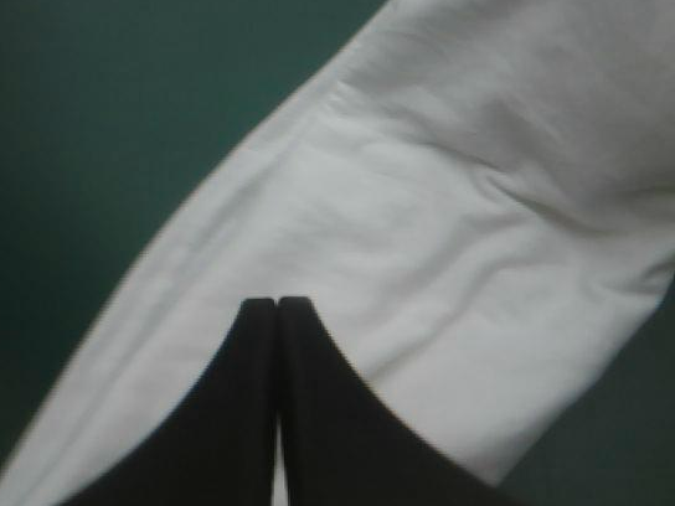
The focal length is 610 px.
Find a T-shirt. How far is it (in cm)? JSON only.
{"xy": [439, 199], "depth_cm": 26.2}
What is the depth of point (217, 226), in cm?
27.4
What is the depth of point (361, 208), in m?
0.27
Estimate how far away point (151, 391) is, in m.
0.26
